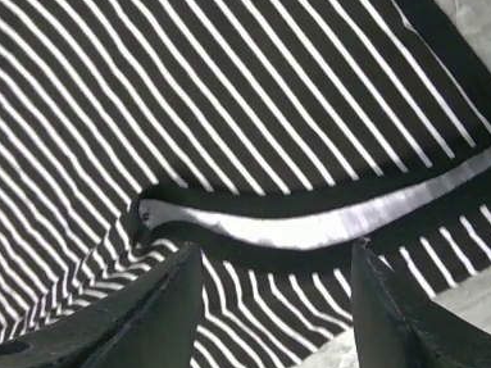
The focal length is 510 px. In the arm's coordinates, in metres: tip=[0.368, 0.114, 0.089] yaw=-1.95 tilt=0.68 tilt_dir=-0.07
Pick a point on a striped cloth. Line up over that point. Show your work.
Striped cloth: at (83, 50)
Going straight down, the gripper lands at: (323, 198)
Offset right in the image ≈ -0.112 m
Offset up in the image ≈ 0.064 m
Image right, in the arm's axes = (cos(yaw), sin(yaw)) = (cos(-1.95), sin(-1.95)) = (-0.370, -0.929)
Image up, in the arm's axes = (-sin(yaw), cos(yaw)) = (0.929, -0.370)
Move = offset right × image right + offset up × image up = -0.112 × (-0.370, -0.929) + 0.064 × (0.929, -0.370) = (0.101, 0.080) m
New position = tip + move = (0.368, 0.114) + (0.101, 0.080) = (0.469, 0.194) m
Length of the move = √(0.101² + 0.080²) = 0.129 m
Lined up already (within 0.02 m)? 0.129 ≥ 0.02, so no
